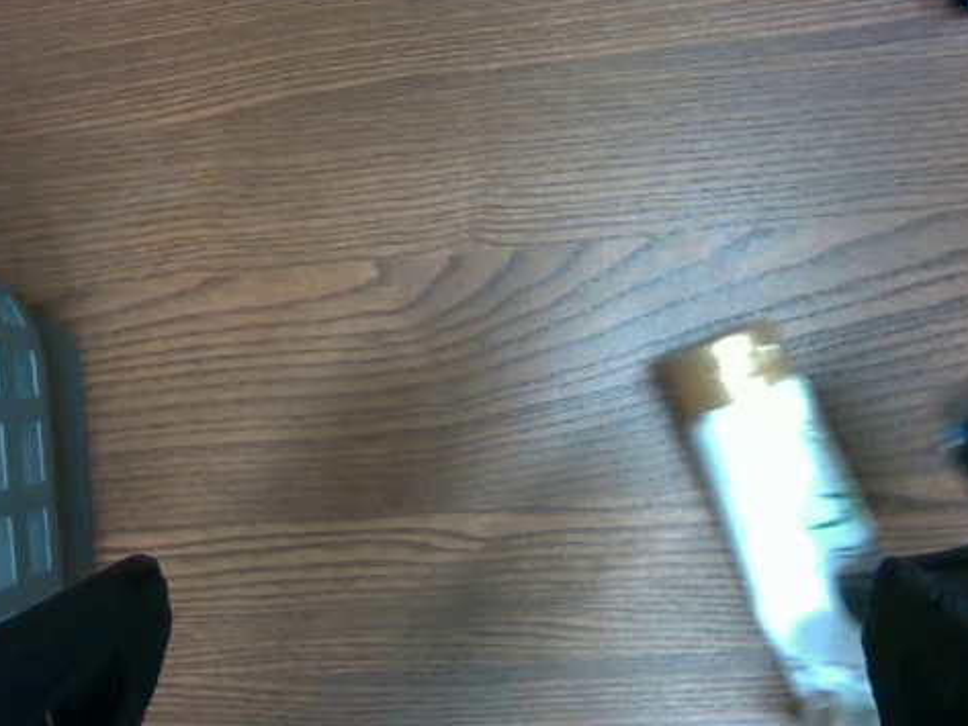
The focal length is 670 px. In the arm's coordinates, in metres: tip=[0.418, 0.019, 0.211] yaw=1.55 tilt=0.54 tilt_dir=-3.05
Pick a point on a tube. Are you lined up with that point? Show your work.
Tube: at (795, 514)
Spot straight below the gripper: (531, 471)
Offset right in the image: about 0.108 m
Offset up in the image: about -0.013 m
Image right, in the arm's axes = (cos(yaw), sin(yaw)) = (cos(1.55), sin(1.55)) = (0.021, 1.000)
Image up, in the arm's axes = (-sin(yaw), cos(yaw)) = (-1.000, 0.021)
Move = offset right * image right + offset up * image up = 0.108 * (0.021, 1.000) + (-0.013) * (-1.000, 0.021) = (0.015, 0.108) m
New position = tip + move = (0.418, 0.019) + (0.015, 0.108) = (0.433, 0.127) m
Length of the move = sqrt(0.015^2 + 0.108^2) = 0.109 m
Lined up (within 0.02 m)? 0.109 >= 0.02, so no
